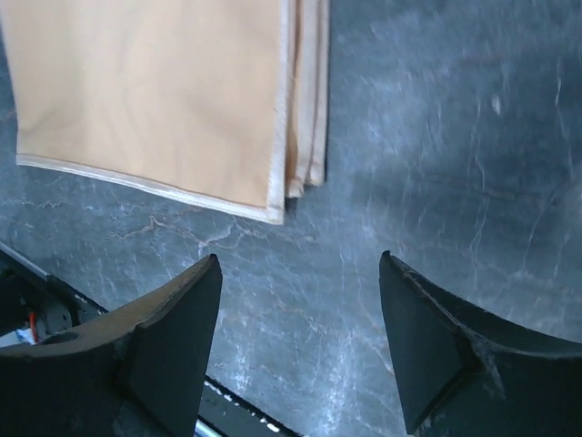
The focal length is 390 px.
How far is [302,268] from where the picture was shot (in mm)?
220

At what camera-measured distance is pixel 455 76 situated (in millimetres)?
151

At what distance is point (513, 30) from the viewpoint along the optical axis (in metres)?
0.137

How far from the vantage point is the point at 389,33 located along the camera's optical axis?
16.0 centimetres

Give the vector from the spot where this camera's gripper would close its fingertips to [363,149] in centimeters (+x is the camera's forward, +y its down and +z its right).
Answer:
(3.1, -4.9, 3.0)

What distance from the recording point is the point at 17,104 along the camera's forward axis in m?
0.310

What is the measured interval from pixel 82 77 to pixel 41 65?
41 millimetres

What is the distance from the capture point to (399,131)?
169 millimetres

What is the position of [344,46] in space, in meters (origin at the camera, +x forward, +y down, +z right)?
(0.172, -0.076, 0.024)

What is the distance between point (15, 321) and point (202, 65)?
35.7 centimetres

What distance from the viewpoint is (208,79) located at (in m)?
0.218

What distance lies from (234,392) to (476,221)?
0.215 metres

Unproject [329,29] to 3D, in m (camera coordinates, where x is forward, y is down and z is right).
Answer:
(0.174, -0.084, 0.017)

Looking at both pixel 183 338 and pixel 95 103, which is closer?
pixel 183 338

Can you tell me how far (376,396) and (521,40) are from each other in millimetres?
184

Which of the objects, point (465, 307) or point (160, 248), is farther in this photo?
point (160, 248)

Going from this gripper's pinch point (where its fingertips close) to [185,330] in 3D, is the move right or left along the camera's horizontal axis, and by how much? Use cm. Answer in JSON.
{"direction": "left", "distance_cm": 3.1}

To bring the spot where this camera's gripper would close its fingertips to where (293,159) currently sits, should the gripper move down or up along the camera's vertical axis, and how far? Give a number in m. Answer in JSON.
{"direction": "up", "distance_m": 0.047}

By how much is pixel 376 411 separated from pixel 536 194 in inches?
5.72

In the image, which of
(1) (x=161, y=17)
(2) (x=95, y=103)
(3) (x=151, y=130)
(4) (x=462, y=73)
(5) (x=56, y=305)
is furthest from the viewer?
(5) (x=56, y=305)

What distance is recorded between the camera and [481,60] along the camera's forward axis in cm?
14.5

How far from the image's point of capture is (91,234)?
13.25 inches

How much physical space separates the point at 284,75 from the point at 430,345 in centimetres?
14.6

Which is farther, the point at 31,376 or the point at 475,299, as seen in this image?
the point at 475,299

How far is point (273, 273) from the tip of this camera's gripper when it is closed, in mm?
86

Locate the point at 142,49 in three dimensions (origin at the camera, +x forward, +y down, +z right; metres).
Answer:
(0.240, -0.102, -0.090)

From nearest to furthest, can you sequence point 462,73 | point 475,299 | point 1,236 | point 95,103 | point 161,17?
point 462,73, point 475,299, point 161,17, point 95,103, point 1,236
